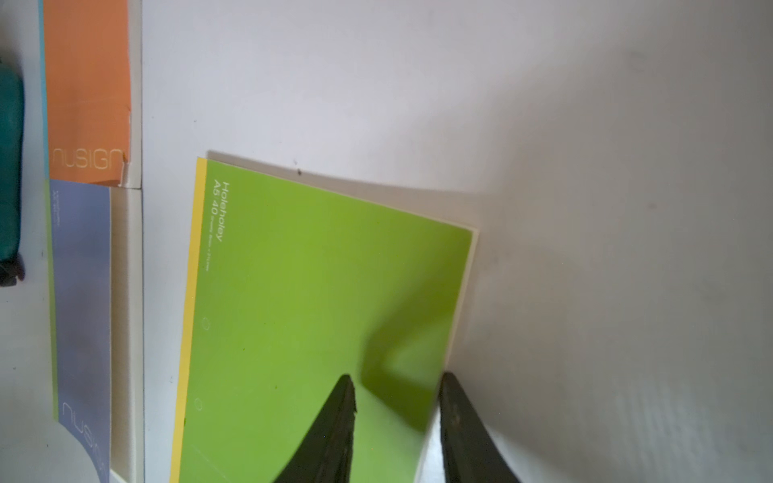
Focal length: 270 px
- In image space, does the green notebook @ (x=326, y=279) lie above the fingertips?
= yes
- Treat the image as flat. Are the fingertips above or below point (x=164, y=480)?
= above
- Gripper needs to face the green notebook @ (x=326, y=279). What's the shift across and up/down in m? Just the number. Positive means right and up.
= -0.027, 0.022
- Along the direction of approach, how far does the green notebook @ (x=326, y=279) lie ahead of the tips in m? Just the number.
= 0.033
